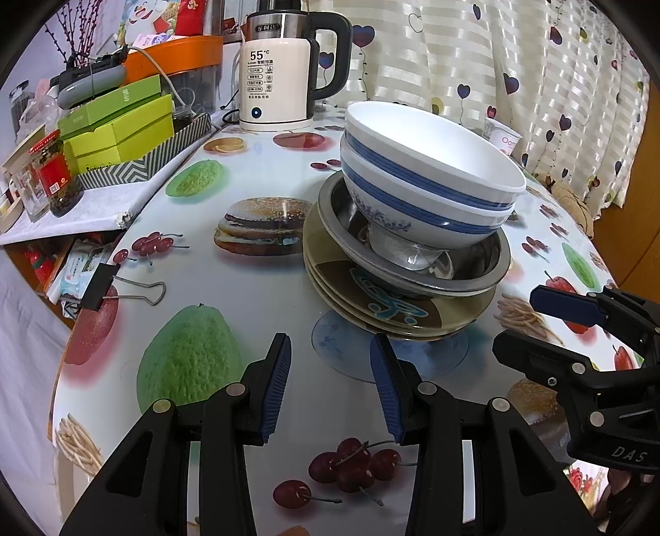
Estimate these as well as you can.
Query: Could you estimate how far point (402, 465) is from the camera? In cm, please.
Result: The camera is 10.6 cm from point (402, 465).
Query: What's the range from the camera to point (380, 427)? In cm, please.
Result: About 12.1 cm from the camera.
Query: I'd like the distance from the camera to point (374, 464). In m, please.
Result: Estimated at 0.106 m.
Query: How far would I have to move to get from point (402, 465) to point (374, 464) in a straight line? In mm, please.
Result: approx 16 mm
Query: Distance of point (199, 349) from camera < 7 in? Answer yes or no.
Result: Yes.
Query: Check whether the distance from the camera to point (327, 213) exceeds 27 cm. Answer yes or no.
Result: No.
